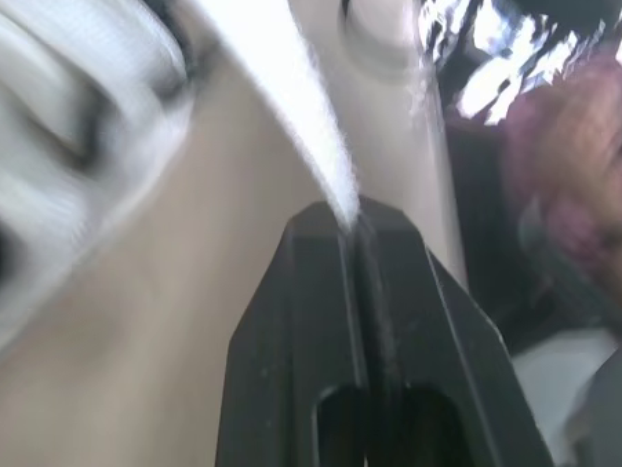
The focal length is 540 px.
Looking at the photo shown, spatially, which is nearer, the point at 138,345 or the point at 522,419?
the point at 522,419

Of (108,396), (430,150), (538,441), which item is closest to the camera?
(538,441)

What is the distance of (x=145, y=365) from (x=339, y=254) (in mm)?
82

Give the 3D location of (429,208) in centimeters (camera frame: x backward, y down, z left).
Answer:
(-27.6, -1.3, -6.0)

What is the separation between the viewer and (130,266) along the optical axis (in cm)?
14.7

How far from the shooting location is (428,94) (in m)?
0.393

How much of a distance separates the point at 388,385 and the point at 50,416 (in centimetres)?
8.6

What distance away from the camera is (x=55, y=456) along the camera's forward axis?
0.110m

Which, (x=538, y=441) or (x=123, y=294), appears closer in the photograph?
(x=538, y=441)

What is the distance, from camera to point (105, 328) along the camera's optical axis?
0.132m

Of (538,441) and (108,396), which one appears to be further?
(108,396)

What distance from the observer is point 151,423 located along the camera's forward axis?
0.416 ft

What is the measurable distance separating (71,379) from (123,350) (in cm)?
1.5

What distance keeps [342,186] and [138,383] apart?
0.079m

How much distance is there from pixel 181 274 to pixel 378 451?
4.09 inches

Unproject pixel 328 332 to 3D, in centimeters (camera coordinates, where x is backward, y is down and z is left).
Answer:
(-6.2, 1.1, -0.2)

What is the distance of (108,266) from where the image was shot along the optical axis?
142 millimetres

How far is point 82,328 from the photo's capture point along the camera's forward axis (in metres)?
0.128

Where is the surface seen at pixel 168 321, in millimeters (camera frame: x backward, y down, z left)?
(-145, 23, 38)

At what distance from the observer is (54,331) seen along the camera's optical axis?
123mm

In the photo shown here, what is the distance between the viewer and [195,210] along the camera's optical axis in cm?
17.4

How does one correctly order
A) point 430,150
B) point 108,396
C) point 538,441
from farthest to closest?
1. point 430,150
2. point 108,396
3. point 538,441
